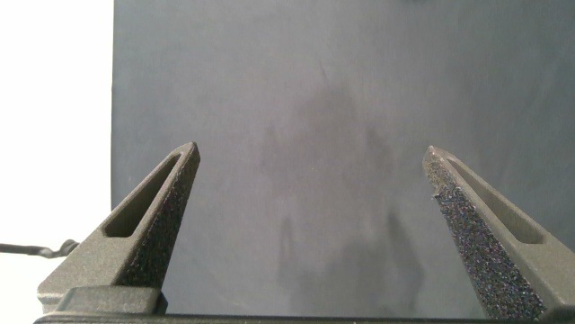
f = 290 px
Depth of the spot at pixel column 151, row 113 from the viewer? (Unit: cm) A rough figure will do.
36
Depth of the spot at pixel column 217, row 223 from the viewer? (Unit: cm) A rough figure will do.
31
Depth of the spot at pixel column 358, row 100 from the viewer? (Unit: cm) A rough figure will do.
31
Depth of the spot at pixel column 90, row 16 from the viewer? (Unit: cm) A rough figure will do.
42
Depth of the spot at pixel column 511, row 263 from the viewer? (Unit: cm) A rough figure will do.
7
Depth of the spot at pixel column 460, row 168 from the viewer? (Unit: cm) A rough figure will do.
11
